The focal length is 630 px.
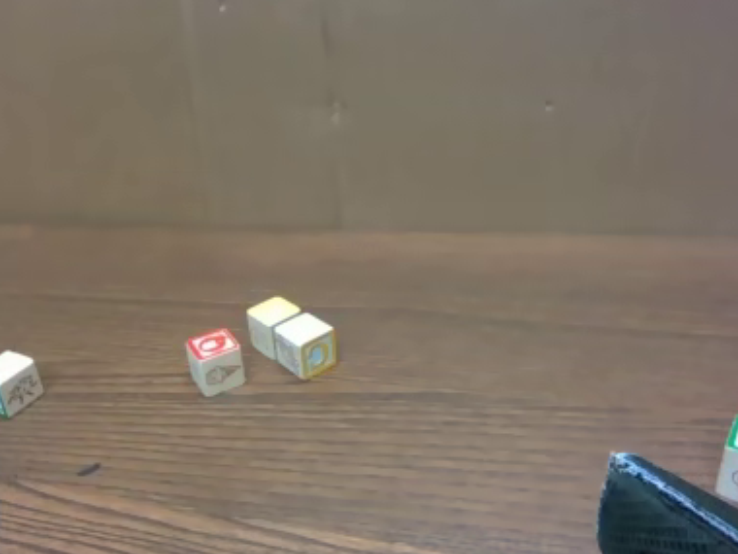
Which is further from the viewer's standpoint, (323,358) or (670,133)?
(670,133)

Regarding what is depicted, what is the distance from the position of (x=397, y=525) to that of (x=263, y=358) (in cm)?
17.3

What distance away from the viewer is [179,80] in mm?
619

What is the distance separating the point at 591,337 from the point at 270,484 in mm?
248

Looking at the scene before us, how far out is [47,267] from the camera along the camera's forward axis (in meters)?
0.61

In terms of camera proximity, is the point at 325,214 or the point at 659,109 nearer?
the point at 659,109

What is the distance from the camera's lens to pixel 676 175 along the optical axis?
1.904ft

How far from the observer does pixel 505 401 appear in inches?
15.94

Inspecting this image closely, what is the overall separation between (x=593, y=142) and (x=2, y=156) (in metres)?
0.65

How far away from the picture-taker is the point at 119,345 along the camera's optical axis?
47.9 cm

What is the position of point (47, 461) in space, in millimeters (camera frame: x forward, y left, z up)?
(366, 196, -113)

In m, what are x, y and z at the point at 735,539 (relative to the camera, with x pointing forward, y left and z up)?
(0.074, -0.039, -0.028)

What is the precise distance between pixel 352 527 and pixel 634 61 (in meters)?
0.44

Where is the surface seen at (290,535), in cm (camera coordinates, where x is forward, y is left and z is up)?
(31.7, 4.0, -12.9)

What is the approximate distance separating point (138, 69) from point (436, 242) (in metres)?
0.35

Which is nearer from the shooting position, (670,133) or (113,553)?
(113,553)

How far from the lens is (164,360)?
0.46 metres

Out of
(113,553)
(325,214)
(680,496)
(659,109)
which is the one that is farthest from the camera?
(325,214)

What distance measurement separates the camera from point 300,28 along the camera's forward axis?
0.58 metres

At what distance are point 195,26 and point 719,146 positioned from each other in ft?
1.58

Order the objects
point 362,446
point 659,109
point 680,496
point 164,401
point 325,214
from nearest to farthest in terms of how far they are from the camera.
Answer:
1. point 680,496
2. point 362,446
3. point 164,401
4. point 659,109
5. point 325,214

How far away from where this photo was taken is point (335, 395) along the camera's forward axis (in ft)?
1.36

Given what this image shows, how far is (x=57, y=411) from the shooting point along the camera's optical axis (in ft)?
1.34
